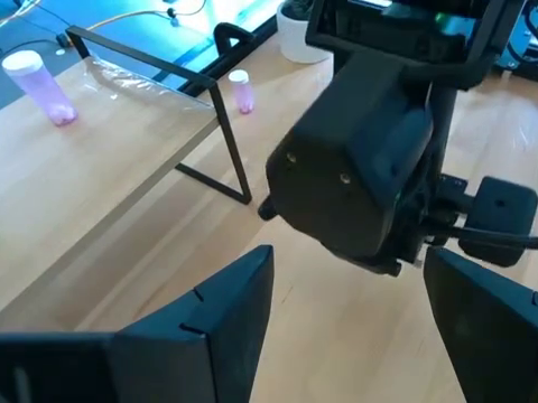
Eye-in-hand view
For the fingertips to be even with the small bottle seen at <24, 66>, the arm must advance 216mm.
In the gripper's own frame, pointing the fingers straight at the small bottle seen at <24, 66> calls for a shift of 248mm left and 62mm up.
